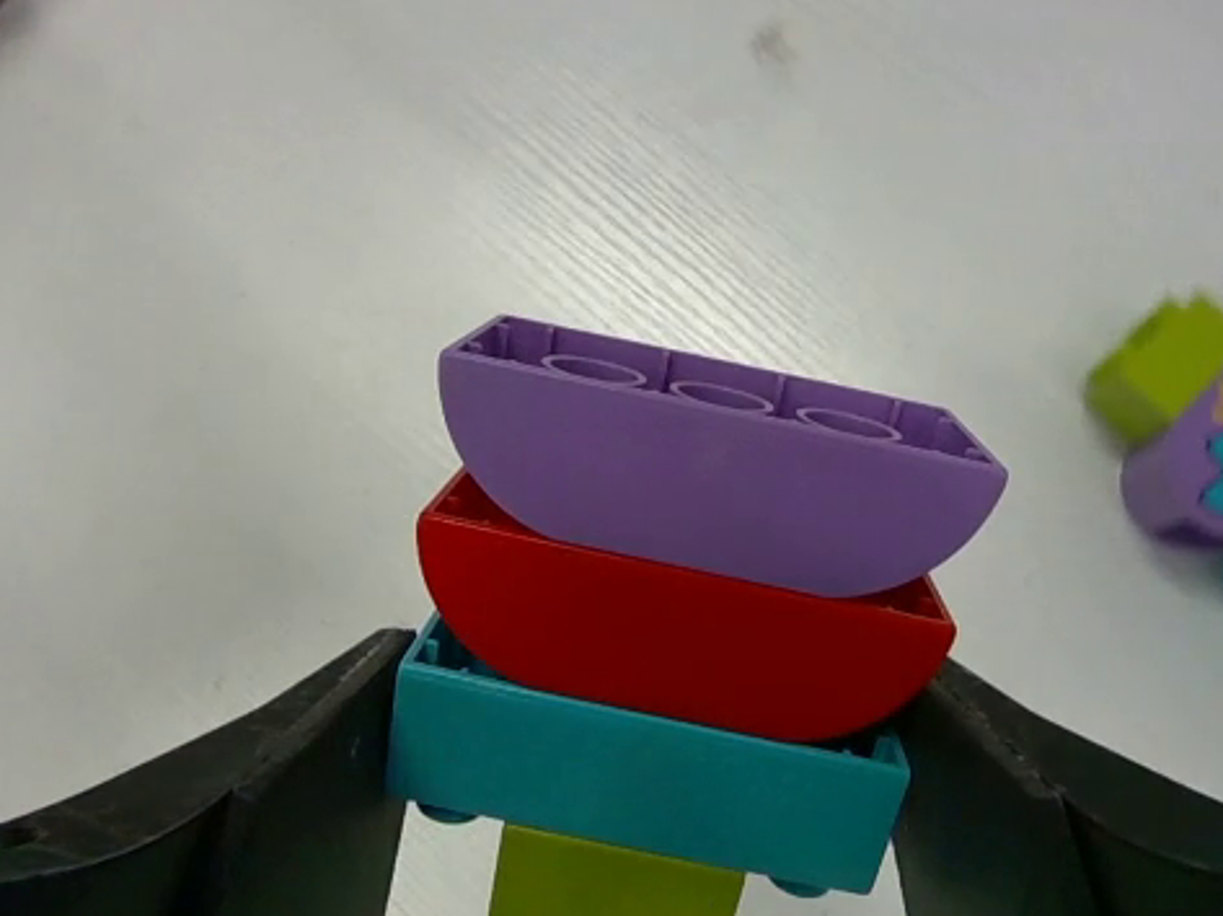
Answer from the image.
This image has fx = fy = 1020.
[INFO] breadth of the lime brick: 24 mm
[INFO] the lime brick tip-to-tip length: 44 mm
